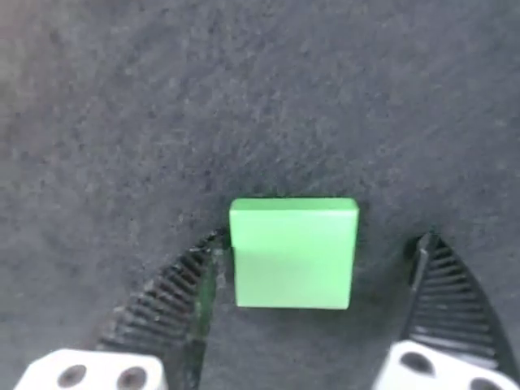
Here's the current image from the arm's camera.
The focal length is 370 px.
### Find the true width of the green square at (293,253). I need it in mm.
around 39 mm

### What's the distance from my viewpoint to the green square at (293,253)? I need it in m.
around 0.121 m

